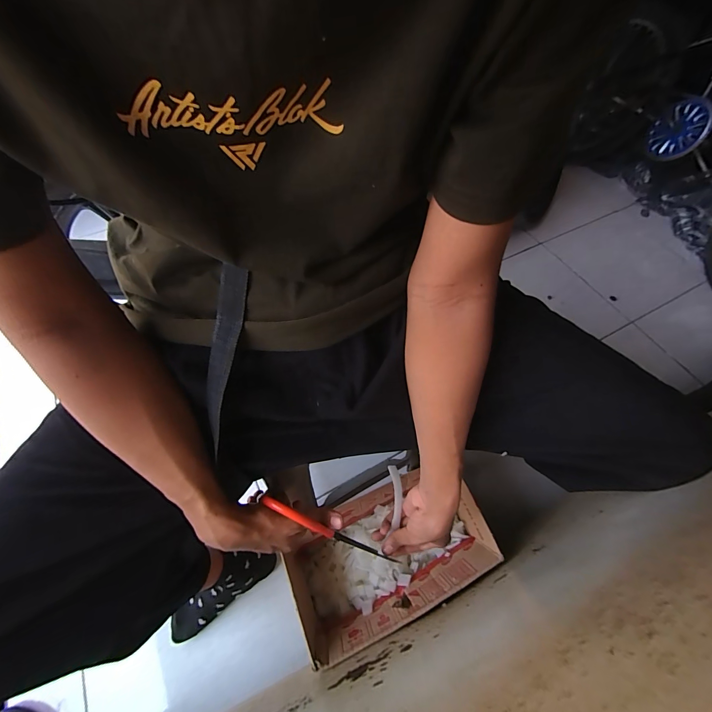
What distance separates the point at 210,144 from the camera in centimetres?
19.3

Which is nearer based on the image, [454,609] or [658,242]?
[454,609]

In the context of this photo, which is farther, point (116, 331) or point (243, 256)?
point (116, 331)

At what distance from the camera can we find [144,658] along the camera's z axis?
2.059 ft

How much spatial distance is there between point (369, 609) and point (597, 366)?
18.68 inches

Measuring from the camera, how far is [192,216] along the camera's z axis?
0.21 m

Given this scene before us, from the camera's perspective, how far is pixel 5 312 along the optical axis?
0.723 ft

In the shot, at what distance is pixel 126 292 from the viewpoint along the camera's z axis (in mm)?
314

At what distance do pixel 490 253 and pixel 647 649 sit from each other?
23.4cm

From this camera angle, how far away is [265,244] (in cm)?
24.0

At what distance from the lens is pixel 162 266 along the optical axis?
280 mm

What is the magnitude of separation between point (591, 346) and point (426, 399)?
201mm

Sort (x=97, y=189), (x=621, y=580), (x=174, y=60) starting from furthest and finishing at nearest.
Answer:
(x=621, y=580)
(x=97, y=189)
(x=174, y=60)

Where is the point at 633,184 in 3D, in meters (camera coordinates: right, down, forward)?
(1.095, -0.678, 1.314)

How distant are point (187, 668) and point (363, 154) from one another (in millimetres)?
857

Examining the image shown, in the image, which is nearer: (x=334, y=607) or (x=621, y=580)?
(x=621, y=580)

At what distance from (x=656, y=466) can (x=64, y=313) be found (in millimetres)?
542

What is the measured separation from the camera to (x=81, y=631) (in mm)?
325

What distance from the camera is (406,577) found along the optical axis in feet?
1.76

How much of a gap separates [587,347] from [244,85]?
0.39 m

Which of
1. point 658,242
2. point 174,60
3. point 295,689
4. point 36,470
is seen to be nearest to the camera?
point 174,60

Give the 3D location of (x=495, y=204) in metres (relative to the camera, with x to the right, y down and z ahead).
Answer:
(0.088, -0.095, 0.209)

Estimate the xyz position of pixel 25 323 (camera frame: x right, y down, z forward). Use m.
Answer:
(-0.224, -0.022, 0.225)
